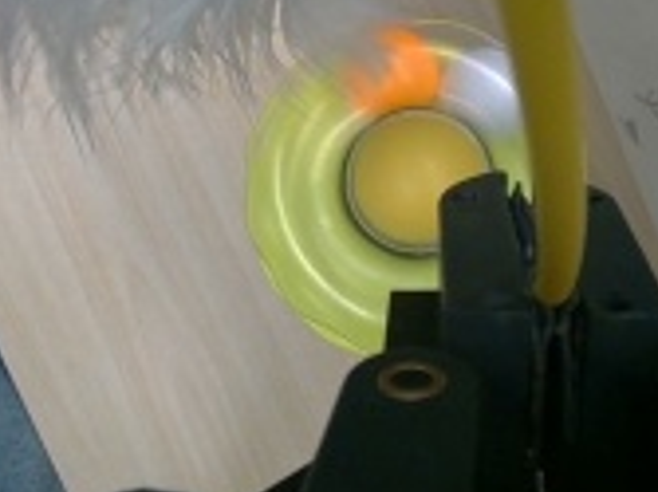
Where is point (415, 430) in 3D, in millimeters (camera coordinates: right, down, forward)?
(7, 15, 69)

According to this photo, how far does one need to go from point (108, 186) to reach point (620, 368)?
0.32 meters

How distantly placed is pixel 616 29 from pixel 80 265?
0.24 m

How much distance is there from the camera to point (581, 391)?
0.265 ft

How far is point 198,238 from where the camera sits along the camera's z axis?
37.6 cm

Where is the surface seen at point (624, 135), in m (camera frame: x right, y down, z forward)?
(0.126, -0.047, 0.351)

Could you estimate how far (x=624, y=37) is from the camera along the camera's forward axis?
0.30 meters

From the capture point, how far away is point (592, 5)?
323 millimetres

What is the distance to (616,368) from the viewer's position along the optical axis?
79mm

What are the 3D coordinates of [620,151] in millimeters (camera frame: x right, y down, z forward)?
(129, -42, 363)

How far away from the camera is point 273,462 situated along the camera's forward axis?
381 mm

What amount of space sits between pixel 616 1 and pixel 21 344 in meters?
0.28

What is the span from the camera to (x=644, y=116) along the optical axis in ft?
1.05

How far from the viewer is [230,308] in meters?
0.38

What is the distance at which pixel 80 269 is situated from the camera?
379 mm
